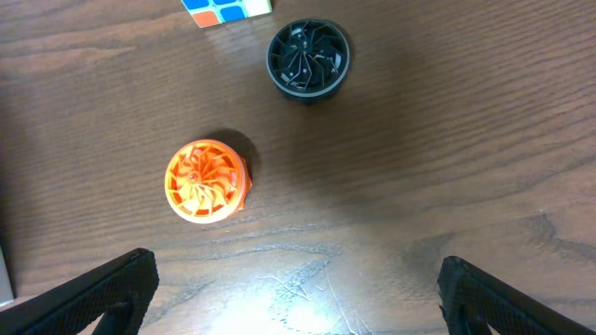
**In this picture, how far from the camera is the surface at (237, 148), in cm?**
About 20.9 cm.

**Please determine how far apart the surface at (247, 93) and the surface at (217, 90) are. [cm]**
Estimated: 2.2 cm.

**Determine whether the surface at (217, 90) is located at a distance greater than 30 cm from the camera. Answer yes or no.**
No

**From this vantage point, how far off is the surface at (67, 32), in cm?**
I'd say 23.9 cm.

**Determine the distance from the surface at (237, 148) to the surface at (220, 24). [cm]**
Just about 9.5 cm.

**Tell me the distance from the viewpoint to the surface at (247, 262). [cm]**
That's 19.9 cm.

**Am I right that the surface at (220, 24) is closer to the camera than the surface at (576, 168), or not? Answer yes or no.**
No

